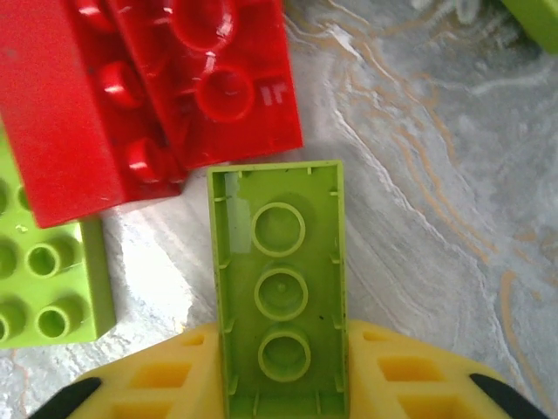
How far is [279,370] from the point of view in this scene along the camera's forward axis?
0.085 metres

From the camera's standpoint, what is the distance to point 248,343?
3.41 inches

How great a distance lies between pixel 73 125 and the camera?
6.3 centimetres

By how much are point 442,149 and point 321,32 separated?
0.147ft

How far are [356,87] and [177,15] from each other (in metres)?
0.048

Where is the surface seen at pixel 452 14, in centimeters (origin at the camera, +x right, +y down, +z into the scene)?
(4.5, -5.1, 8.8)

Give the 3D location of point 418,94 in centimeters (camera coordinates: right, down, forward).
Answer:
(3.7, -3.1, 9.0)

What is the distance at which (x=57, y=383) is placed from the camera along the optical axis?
0.102 m

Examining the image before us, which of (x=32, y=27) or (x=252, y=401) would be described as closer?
(x=32, y=27)

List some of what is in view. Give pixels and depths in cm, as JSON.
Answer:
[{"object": "lime brick", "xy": [279, 289], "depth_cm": 8.5}, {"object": "big red brick", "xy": [175, 97], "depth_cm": 7.3}]

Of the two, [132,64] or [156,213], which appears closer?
[132,64]

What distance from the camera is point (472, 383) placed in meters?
0.059

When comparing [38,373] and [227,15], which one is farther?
[38,373]

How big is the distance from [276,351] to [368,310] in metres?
0.028

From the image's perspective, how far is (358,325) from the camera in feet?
0.285

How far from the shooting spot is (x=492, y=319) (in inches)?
3.69

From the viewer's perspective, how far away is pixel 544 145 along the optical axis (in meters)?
0.089
